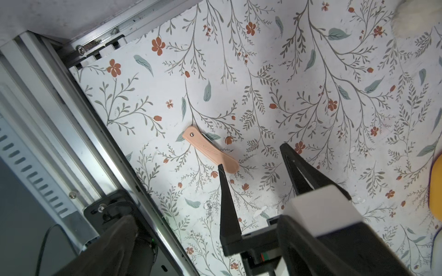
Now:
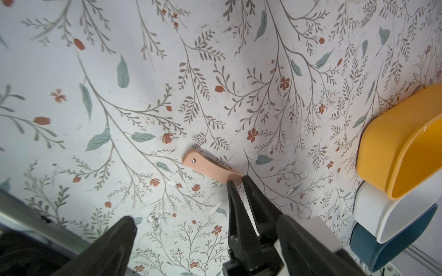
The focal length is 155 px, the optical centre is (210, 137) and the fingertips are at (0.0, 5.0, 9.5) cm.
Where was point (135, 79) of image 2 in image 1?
[214, 96]
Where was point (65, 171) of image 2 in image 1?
[161, 153]
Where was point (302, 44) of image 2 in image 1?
[350, 73]
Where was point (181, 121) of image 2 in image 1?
[241, 128]
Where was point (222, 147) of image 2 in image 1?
[271, 154]
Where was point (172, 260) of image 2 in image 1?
[216, 253]
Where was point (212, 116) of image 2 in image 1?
[265, 127]
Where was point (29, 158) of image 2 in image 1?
[145, 141]
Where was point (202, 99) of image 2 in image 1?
[258, 113]
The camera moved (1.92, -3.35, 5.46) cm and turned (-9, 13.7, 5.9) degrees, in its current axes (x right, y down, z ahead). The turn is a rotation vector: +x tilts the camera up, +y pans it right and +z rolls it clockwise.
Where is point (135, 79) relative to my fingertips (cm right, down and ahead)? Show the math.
Same point in image 1: (214, 96)
Lens distortion: small
With the camera's turn undone = (214, 96) rotated by (9, -13.7, -5.9) degrees = (170, 69)
Parallax in x = 170 - 135 = 35 px
Pixels from centre = 170 - 210 = -40 px
Depth = (focal length × move right - pixels from centre × move ahead) / parallax = (155 × 1.92 - (-40) × 5.46) / 35 = (297.6 - (-218.4)) / 35 = 516 / 35 = 14.7 cm
Right of the camera ≈ -7.1 cm
Down from the camera ≈ -5.1 cm
Offset = (right, down, depth) - fingertips = (-7.1, -5.1, 14.7) - (0.0, 5.0, 9.5) = (-7.1, -10.1, 5.2) cm
Is that point where the fingertips would close? no
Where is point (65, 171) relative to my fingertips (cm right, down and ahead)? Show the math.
Same point in image 1: (161, 153)
Lens distortion: small
With the camera's turn undone = (161, 153) rotated by (9, -13.7, -5.9) degrees = (117, 136)
Parallax in x = 117 - 65 = 52 px
Pixels from centre = 117 - 210 = -93 px
Depth = (focal length × move right - pixels from centre × move ahead) / parallax = (155 × 1.92 - (-93) × 5.46) / 52 = (297.6 - (-507.78)) / 52 = 805.38 / 52 = 15.5 cm
Right of the camera ≈ -14.5 cm
Down from the camera ≈ 3.2 cm
Offset = (right, down, depth) - fingertips = (-14.5, 3.2, 15.5) - (0.0, 5.0, 9.5) = (-14.5, -1.8, 6.0) cm
Is that point where the fingertips would close? no
